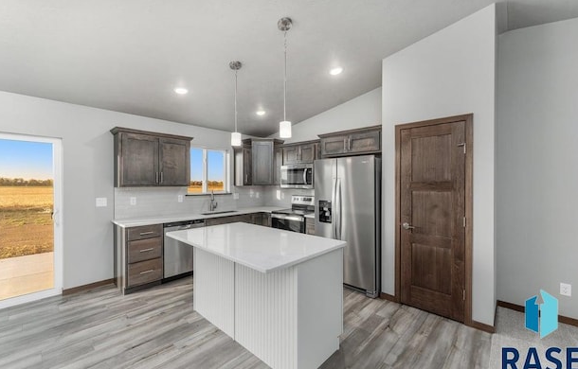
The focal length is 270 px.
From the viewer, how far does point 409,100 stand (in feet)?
10.0

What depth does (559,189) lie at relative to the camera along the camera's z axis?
277 centimetres

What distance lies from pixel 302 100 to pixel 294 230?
211cm

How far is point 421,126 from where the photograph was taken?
2942 millimetres

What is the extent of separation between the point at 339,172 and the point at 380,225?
2.81ft

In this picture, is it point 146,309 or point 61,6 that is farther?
point 146,309

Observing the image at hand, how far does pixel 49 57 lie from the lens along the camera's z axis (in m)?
2.46

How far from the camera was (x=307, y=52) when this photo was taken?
298 cm

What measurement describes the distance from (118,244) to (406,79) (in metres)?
4.14

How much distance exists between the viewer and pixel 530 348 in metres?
2.31

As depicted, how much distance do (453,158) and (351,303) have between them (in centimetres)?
197

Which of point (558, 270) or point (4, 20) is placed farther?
point (558, 270)

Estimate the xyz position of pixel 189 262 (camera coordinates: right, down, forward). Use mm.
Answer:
(-1491, 1163, 3939)

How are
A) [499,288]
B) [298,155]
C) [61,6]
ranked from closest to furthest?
[61,6]
[499,288]
[298,155]

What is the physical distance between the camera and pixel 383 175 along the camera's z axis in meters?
3.29

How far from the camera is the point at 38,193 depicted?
3.19m

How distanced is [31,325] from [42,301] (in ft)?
2.00

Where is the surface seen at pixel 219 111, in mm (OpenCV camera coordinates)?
(-1093, -1152, 4146)

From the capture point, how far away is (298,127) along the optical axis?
17.0 feet

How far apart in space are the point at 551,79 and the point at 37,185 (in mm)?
5886

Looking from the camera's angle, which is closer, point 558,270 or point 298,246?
point 298,246

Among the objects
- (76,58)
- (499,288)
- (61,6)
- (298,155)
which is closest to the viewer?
(61,6)

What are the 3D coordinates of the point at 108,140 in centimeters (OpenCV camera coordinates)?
(-249, -61, 363)
